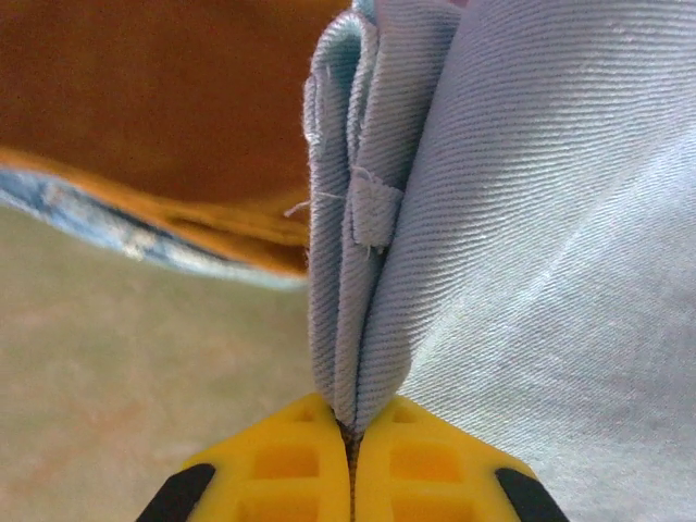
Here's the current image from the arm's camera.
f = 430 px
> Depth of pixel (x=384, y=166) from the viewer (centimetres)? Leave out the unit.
7.7
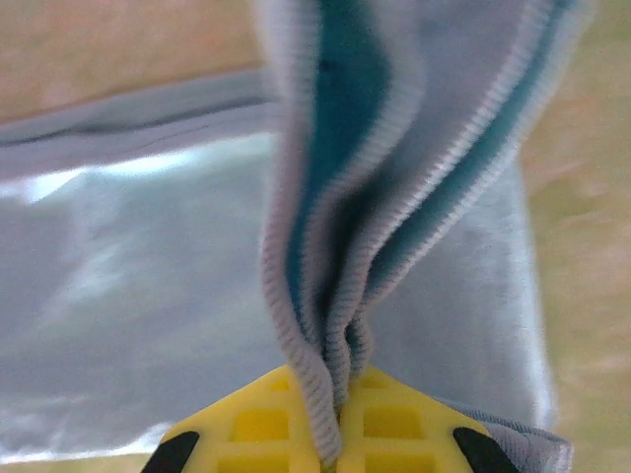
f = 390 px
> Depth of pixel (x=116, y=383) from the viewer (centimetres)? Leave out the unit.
30.4
